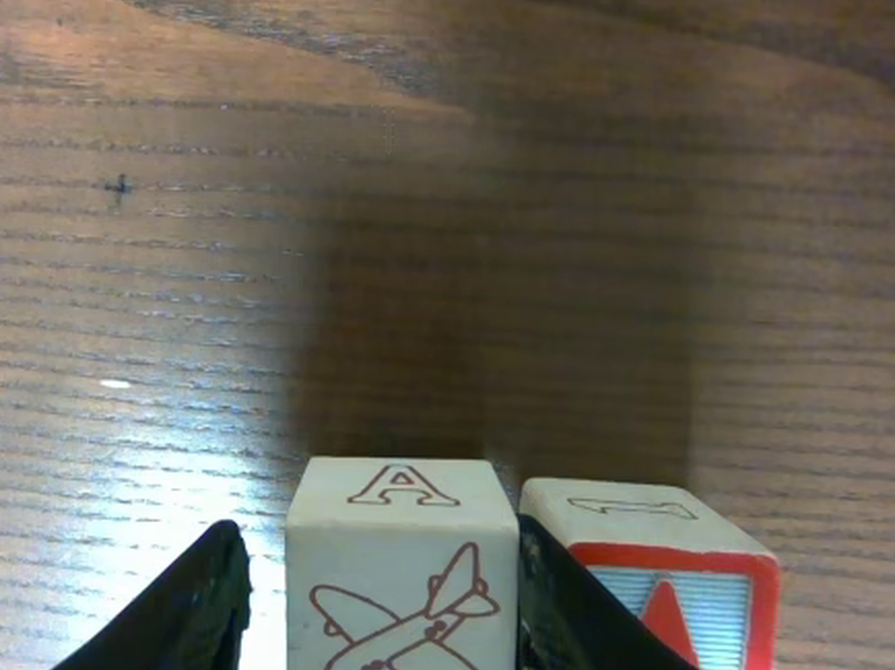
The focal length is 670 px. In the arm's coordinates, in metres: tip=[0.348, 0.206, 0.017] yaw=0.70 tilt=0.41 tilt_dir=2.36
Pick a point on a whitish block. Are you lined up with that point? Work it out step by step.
Whitish block: at (403, 530)
Where the gripper would land: (361, 576)
Gap right in the picture: about 0.006 m
Gap up in the picture: about 0.010 m
Picture right, in the arm's axes = (cos(yaw), sin(yaw)) = (cos(0.70), sin(0.70)) = (0.765, 0.644)
Picture up, in the arm's axes = (-sin(yaw), cos(yaw)) = (-0.644, 0.765)
Move = gap right * picture right + gap up * picture up = 0.006 * (0.765, 0.644) + 0.010 * (-0.644, 0.765) = (-0.002, 0.012) m
New position = tip + move = (0.348, 0.206) + (-0.002, 0.012) = (0.346, 0.218) m
Length of the move = sqrt((-0.002)^2 + 0.012^2) = 0.012 m
Lined up (within 0.02 m)? 0.012 < 0.02, so yes
